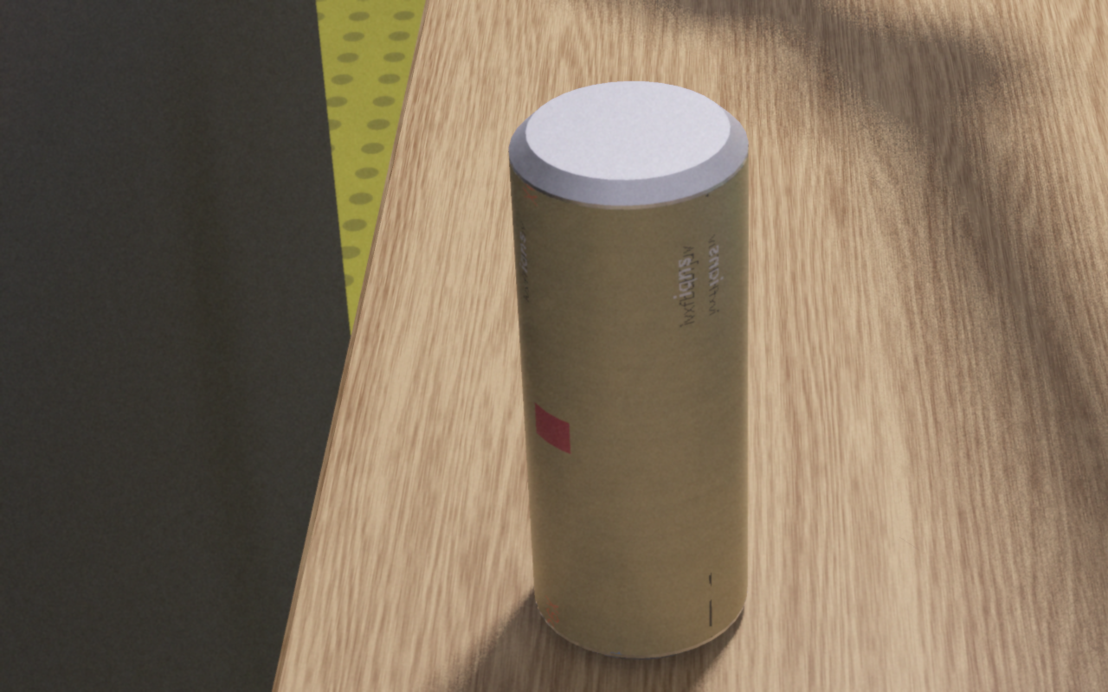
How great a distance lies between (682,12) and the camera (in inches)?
35.33

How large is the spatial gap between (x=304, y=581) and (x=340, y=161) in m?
1.552

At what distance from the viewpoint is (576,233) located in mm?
536

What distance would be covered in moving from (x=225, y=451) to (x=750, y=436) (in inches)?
20.43

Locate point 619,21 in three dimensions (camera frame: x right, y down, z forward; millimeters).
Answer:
(23, -117, 894)

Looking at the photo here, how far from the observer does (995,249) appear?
2.474 ft

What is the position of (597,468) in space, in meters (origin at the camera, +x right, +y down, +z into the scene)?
(0.010, 0.028, 0.569)

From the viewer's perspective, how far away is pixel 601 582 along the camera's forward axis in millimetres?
588

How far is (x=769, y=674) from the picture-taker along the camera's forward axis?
59.8 centimetres

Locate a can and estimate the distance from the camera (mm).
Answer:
(634,363), 551 mm

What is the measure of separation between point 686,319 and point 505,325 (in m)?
0.187

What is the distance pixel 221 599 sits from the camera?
3.752 ft

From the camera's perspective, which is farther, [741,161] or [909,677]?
[909,677]

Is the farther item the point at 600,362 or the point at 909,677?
the point at 909,677

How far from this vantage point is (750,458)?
67.1 centimetres

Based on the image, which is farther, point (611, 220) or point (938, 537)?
point (938, 537)

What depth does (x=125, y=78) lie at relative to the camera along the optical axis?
96.6 cm

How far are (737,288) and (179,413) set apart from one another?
0.542 m
